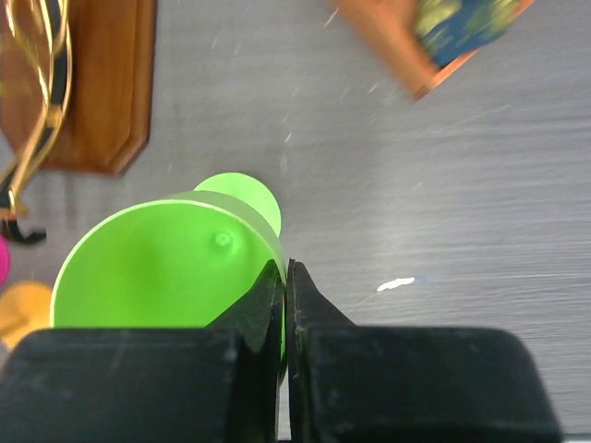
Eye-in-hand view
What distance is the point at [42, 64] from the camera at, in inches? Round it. 13 in
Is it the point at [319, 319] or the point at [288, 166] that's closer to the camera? the point at [319, 319]
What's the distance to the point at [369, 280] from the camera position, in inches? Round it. 13 in
